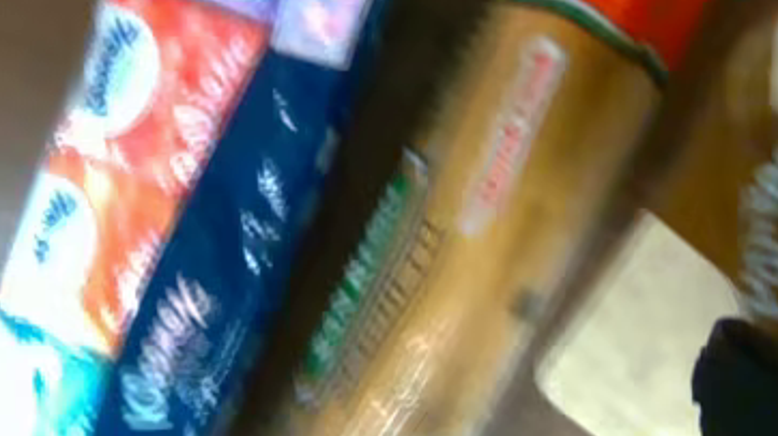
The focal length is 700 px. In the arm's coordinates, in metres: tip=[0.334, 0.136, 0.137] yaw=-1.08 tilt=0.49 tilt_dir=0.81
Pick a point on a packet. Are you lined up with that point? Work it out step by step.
Packet: at (514, 164)
Spot straight below the gripper: (413, 245)
Gap right in the picture ~ 0.025 m
Gap up in the picture ~ 0.022 m
Picture right, in the arm's axes = (cos(yaw), sin(yaw)) = (cos(-1.08), sin(-1.08)) = (0.471, -0.882)
Picture up, in the arm's axes = (-sin(yaw), cos(yaw)) = (0.882, 0.471)
Move = gap right * picture right + gap up * picture up = 0.025 * (0.471, -0.882) + 0.022 * (0.882, 0.471) = (0.031, -0.012) m
New position = tip + move = (0.334, 0.136) + (0.031, -0.012) = (0.365, 0.124) m
Length of the move = sqrt(0.031**2 + (-0.012)**2) = 0.033 m
Lined up (within 0.02 m)? 0.033 >= 0.02, so no
